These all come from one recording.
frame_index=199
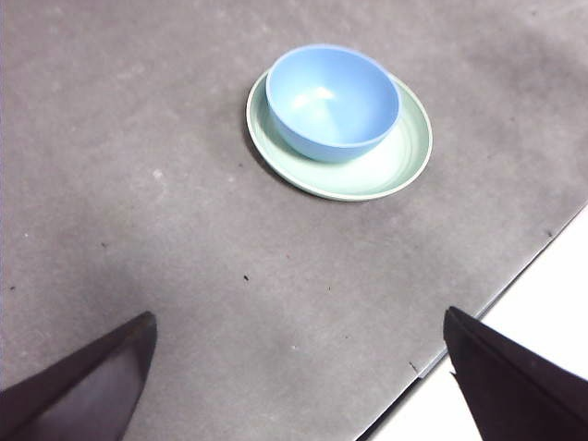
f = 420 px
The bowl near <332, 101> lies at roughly 47.0 cm from the camera.
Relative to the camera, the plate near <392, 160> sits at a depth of 46.1 cm.
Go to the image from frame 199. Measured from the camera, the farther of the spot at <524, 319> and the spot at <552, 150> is the spot at <552, 150>.
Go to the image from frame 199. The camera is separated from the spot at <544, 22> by 64.4 cm.
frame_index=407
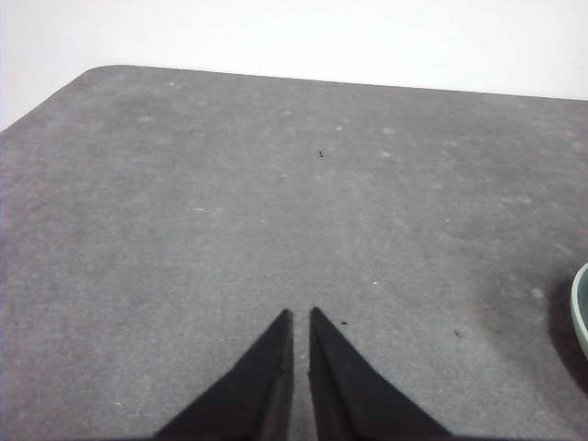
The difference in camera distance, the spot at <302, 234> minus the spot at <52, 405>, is 13.4 cm.
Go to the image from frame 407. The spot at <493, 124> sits 59.4 cm from the camera.
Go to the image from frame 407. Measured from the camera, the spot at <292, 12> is 64.5 cm away.
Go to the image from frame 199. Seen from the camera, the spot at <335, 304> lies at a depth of 36.5 cm.
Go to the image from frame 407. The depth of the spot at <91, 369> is 22.9 cm.
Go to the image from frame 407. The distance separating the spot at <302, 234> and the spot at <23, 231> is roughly 21.1 cm.
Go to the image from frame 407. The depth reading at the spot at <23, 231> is 32.0 cm.
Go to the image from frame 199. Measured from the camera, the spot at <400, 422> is 32.5 cm away.
